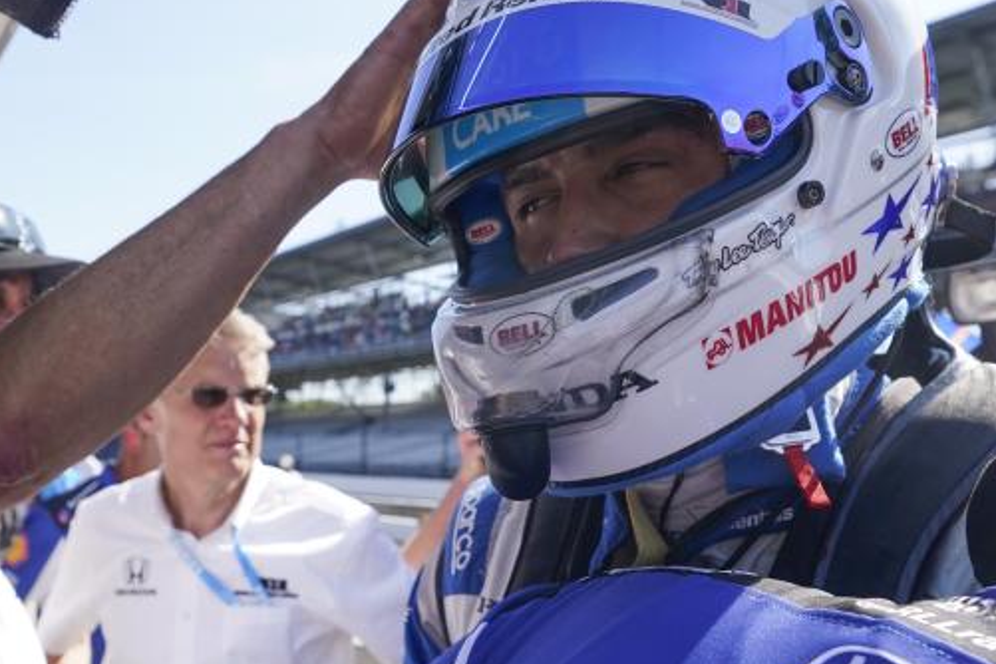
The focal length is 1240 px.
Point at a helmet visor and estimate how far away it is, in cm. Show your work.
Position in the image: (605, 70)
Opposite edges: (402, 122), (863, 38)
Size in pixels = √((863 − 402)² + (122 − 38)²) = 469 px
Physical size ≈ 23.2 cm
Depth = focal length × physical size ÷ size in pixels = 1240 × 23.2 ÷ 469 = 61.3 cm
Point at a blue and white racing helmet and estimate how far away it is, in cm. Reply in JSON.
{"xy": [668, 175], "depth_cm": 65.1}
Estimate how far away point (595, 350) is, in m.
0.616
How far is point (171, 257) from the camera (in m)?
0.685
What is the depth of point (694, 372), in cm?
60.9
